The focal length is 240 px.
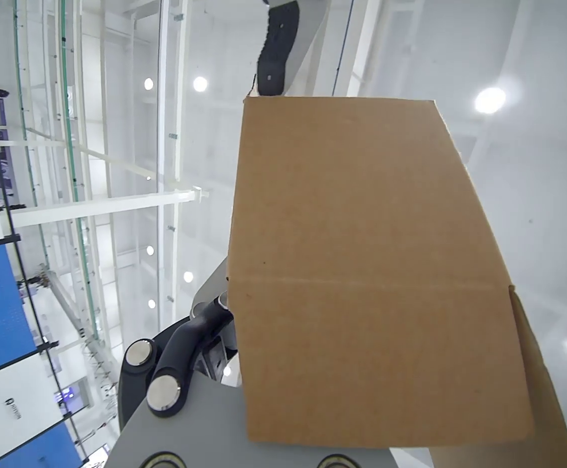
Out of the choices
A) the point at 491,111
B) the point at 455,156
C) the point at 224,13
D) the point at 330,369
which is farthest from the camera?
the point at 224,13

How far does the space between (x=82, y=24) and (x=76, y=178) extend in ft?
8.197

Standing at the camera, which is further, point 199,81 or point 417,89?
point 199,81

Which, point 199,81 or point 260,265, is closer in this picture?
point 260,265

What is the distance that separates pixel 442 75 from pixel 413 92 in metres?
0.298

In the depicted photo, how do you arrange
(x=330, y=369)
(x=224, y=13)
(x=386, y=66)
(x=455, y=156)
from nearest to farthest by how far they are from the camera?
(x=330, y=369), (x=455, y=156), (x=386, y=66), (x=224, y=13)

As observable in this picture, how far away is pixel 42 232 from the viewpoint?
4.332 m

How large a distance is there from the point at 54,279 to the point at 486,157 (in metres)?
7.490

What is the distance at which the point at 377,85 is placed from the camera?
107.19 inches

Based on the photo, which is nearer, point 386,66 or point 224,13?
point 386,66

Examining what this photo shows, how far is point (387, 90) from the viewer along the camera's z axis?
2685mm

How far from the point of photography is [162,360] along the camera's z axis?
66 mm

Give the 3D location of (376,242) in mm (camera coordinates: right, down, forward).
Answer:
(25, 2, 66)

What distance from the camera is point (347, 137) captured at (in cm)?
8.8

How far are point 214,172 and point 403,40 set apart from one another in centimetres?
306.9

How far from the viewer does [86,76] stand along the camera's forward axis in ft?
11.205

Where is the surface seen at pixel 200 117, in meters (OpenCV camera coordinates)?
(-1.357, -1.868, 3.688)

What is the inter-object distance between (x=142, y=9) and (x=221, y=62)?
1.587 meters

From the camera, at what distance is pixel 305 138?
0.290ft

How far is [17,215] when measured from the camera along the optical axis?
1.943 m

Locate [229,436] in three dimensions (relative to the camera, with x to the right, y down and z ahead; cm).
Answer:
(-1.2, 4.5, 5.1)

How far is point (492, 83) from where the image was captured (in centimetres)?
213.2

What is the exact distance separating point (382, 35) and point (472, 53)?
0.949 metres
